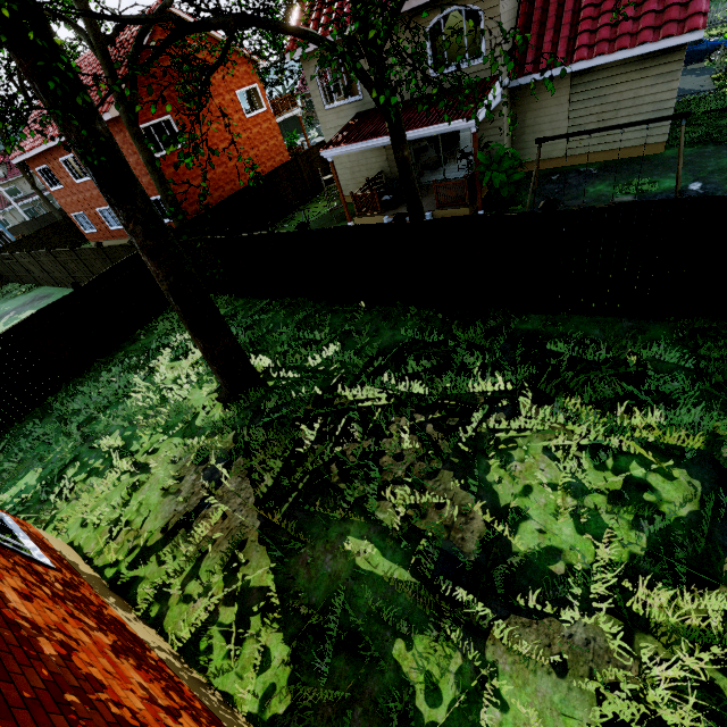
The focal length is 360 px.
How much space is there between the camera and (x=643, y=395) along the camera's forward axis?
6027 mm

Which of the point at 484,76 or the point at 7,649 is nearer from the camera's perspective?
the point at 7,649

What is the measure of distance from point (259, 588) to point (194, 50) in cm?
2103

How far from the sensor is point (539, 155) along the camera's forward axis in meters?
9.99

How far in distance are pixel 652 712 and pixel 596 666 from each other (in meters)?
0.55

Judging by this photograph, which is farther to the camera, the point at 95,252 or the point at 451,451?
the point at 95,252

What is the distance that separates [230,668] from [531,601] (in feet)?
13.2

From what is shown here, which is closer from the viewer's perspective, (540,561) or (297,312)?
(540,561)

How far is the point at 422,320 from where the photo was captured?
370 inches

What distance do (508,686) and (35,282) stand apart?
32.9 metres

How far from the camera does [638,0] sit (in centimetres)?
1098

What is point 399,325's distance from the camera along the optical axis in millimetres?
9531

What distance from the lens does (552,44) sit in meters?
12.2

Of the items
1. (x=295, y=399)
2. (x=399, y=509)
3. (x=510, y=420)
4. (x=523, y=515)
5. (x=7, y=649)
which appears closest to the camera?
(x=7, y=649)

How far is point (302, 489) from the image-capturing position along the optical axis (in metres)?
6.63

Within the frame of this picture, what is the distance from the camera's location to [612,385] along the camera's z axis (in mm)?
6285

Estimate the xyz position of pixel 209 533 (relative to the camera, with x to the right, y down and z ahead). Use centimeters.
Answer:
(-275, 304, 650)

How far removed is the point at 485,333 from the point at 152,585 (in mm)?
7897

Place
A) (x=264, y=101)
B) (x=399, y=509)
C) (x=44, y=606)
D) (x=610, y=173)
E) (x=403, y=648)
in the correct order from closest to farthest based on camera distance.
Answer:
(x=44, y=606) → (x=403, y=648) → (x=399, y=509) → (x=610, y=173) → (x=264, y=101)

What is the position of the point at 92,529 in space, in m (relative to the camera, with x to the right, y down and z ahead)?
(-5.47, 3.36, 7.34)

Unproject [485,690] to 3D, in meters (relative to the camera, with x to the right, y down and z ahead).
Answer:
(1.34, 3.59, 4.00)

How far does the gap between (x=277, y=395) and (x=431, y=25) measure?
44.5 feet

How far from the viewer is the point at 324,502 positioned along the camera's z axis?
248 inches
